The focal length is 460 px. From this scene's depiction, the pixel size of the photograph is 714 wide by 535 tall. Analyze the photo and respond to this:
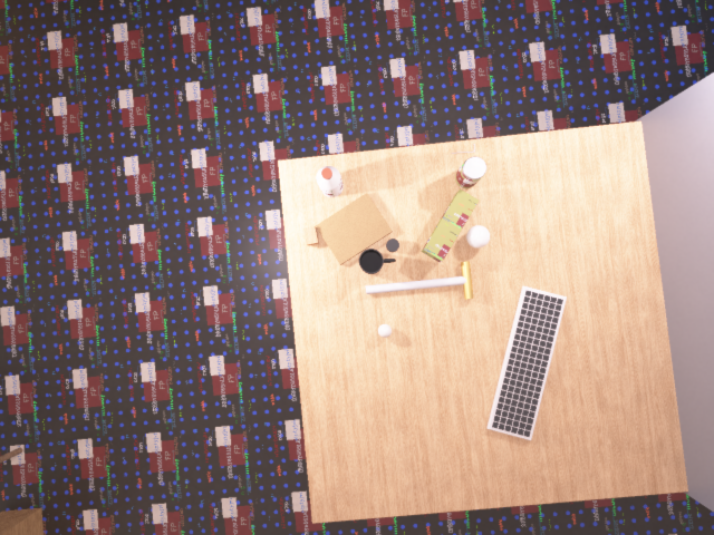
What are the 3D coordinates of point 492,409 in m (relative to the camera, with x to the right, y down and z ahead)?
(0.399, 0.419, 1.344)

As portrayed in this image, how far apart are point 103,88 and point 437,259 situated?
1945 millimetres

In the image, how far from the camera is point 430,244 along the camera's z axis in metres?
1.31

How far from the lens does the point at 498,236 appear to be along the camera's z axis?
137.4 centimetres

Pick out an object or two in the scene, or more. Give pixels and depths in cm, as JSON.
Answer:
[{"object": "box", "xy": [450, 225], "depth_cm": 131.2}, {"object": "bottle", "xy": [329, 181], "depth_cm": 125.1}, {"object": "jar", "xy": [470, 172], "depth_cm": 126.0}, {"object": "hammer", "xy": [430, 283], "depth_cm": 135.1}]

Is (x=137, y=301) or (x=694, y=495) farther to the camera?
(x=137, y=301)

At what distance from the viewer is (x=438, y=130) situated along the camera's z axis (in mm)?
2182

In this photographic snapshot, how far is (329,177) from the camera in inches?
48.30

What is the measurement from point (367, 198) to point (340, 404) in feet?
2.04

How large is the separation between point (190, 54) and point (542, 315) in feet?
6.62

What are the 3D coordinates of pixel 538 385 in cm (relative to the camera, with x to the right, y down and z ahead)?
(53.1, 34.5, 133.8)

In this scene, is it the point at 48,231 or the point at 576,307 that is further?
the point at 48,231

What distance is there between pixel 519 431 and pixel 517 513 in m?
1.04

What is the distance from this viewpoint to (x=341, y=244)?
1369 millimetres

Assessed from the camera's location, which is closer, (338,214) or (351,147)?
(338,214)

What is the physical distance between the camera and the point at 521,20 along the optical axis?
2188 millimetres

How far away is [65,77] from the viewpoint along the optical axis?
2255 millimetres

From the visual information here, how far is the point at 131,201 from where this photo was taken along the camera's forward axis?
222.1 cm
